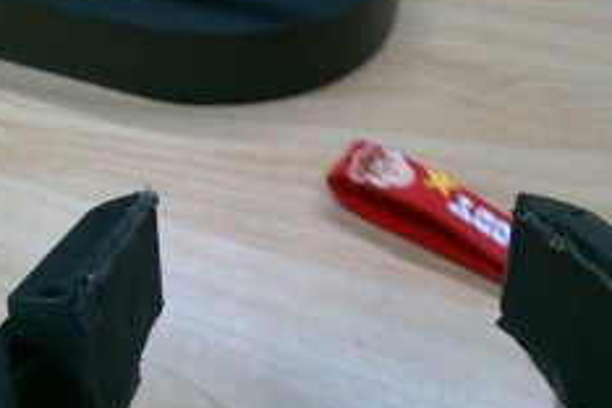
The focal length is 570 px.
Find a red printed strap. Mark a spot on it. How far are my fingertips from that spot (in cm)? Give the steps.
Where the fingertips would meet: pixel (331, 244), depth ≈ 11.2 cm
Red printed strap: pixel (393, 192), depth ≈ 15.7 cm
Forward = object depth - fingertip depth = 15.7 - 11.2 = 4.5 cm
Right of the fingertips ≈ 2.1 cm
Down from the fingertips ≈ -1.2 cm
Distance = √(forward² + right² + down²) = √(4.5² + 2.1² + (-1.2)²) = 5.1 cm
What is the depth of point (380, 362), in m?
0.14
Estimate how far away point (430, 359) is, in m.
0.14
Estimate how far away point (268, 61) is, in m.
0.19
